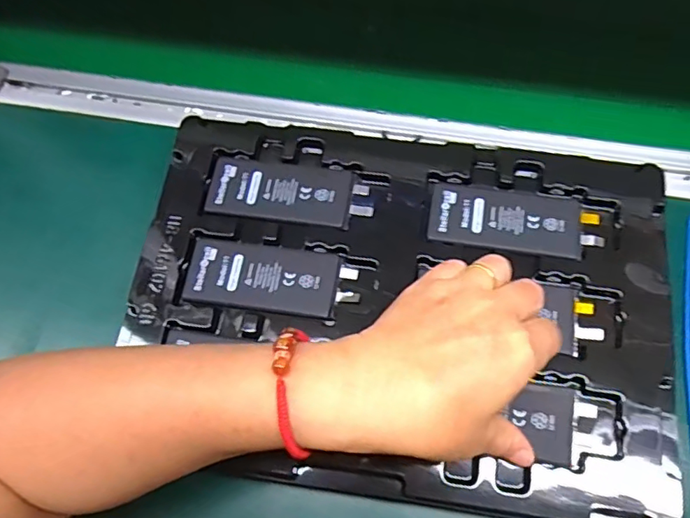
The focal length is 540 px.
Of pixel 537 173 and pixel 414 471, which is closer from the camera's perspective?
pixel 414 471

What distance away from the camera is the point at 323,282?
345 millimetres

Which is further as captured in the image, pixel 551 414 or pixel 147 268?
pixel 147 268

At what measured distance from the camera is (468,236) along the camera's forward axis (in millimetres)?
347

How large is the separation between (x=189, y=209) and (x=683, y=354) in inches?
13.47

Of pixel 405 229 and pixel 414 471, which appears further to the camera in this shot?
pixel 405 229

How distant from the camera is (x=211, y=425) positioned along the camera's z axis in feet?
0.784

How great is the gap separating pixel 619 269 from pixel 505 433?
0.446ft

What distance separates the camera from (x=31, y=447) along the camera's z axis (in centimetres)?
25.2

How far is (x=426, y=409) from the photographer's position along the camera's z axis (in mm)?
227

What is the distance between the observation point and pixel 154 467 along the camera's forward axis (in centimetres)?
25.4

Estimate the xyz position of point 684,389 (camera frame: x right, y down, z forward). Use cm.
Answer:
(22.0, 8.4, 34.3)

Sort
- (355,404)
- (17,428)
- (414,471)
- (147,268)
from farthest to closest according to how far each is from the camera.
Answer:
(147,268)
(414,471)
(17,428)
(355,404)

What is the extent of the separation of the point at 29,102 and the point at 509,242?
425 millimetres

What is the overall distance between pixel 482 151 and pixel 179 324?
23.1 cm

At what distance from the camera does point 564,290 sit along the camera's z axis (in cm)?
33.3

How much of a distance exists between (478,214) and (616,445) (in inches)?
6.23

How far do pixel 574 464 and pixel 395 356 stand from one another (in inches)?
5.48

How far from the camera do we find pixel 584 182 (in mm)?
354

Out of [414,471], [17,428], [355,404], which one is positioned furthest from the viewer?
[414,471]

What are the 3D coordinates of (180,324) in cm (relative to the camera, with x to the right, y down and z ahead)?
(-10.2, 4.0, 33.7)

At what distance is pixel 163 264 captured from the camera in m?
0.355

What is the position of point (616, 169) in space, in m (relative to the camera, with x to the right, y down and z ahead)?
(0.179, -0.059, 0.355)
